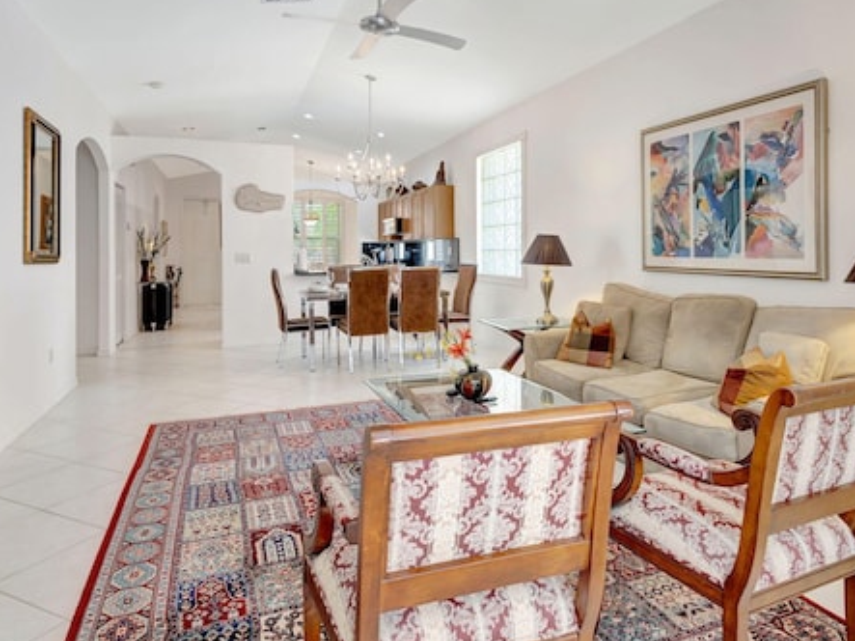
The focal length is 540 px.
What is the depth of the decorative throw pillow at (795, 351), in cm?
253.8
